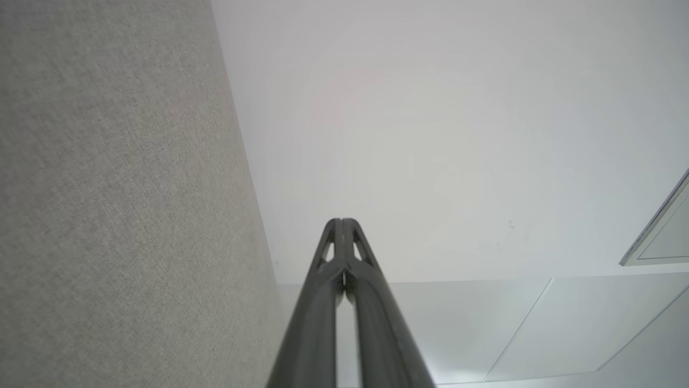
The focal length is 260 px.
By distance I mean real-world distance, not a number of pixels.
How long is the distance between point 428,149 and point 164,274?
514mm

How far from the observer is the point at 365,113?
54.6cm

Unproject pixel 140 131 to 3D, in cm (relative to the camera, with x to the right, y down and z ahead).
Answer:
(-14.4, -3.7, 18.7)

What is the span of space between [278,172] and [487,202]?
506 millimetres

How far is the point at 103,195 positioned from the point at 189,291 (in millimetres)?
120

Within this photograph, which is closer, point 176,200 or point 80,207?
point 80,207

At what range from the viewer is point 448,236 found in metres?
0.705

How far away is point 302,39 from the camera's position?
1.571 feet

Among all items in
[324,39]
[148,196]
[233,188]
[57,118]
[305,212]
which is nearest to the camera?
[57,118]

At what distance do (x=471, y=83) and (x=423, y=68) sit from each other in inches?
3.62

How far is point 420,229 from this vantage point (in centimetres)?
70.0

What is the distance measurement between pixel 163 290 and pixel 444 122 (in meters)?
0.524

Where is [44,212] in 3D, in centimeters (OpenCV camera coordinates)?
(-14.6, 1.4, 12.3)

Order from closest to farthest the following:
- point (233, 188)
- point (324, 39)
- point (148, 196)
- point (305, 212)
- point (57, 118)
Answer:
1. point (57, 118)
2. point (148, 196)
3. point (233, 188)
4. point (324, 39)
5. point (305, 212)

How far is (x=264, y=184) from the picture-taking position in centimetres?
65.6

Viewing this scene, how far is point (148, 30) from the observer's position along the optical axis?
0.198 metres

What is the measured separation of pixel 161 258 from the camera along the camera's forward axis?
0.658 ft

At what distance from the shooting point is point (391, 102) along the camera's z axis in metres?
0.530

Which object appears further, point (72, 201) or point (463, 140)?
point (463, 140)

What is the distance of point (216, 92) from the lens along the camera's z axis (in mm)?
307

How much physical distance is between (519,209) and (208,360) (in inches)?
27.05

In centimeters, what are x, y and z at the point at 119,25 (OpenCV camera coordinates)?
(-14.8, -10.5, 17.0)

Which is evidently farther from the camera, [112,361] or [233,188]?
[233,188]
